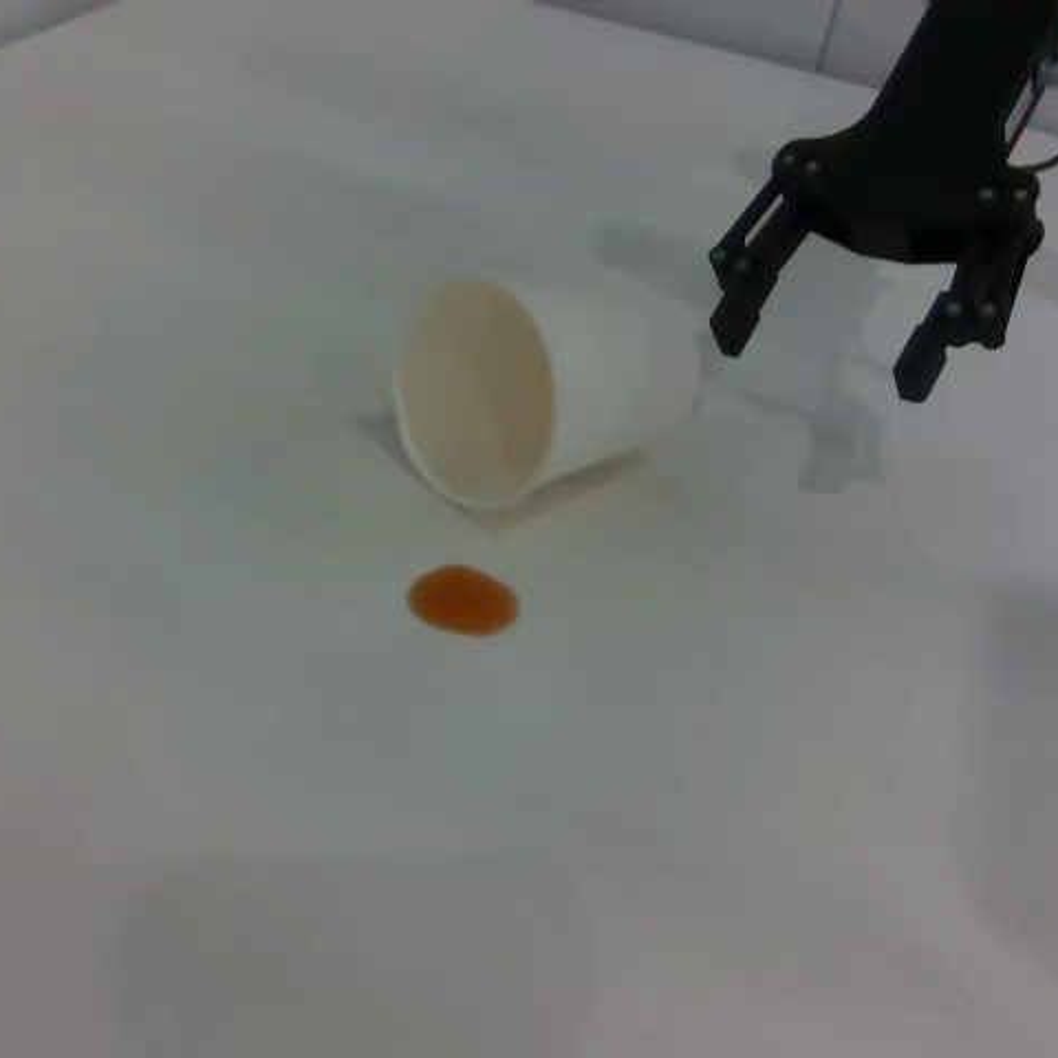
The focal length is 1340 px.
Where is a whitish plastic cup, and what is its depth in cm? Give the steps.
Pixel: (530, 384)
Edge pixels: (395, 394), (693, 398)
Span in pixels = √((693 - 395)² + (398 - 394)²) = 298 px
Physical span ≈ 9.4 cm
Distance = focal length × physical span / span in pixels = 1340 × 9.4 / 298 = 42.3 cm
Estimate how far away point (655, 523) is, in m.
0.430
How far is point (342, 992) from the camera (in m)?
0.277
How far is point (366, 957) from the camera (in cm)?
28.4
